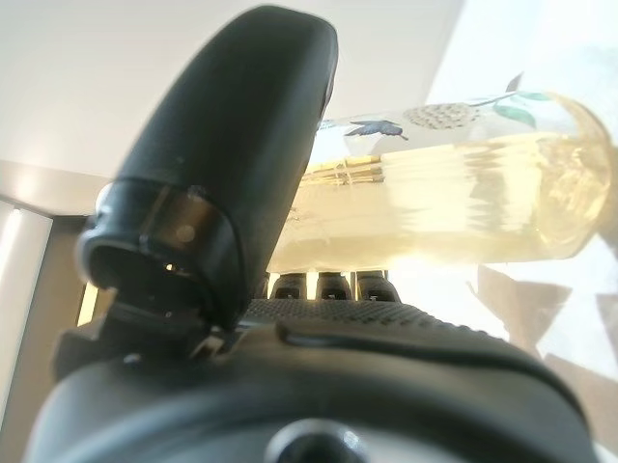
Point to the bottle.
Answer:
(435,193)

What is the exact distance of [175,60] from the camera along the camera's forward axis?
25.8 centimetres

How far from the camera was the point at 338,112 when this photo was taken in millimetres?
308

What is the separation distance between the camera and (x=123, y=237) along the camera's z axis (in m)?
0.04
